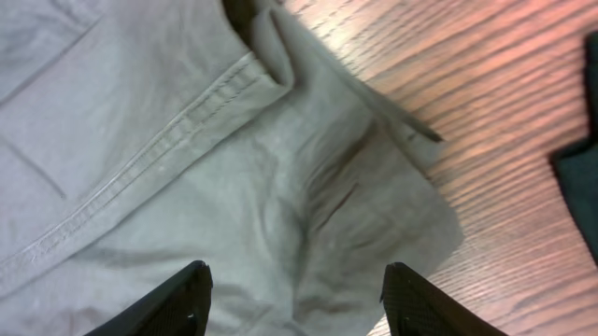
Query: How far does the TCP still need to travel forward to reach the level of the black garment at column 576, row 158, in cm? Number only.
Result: 7
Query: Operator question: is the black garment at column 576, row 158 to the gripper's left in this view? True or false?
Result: False
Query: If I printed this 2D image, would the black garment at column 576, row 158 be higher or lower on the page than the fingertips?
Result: Higher
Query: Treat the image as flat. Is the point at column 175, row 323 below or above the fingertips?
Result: Below
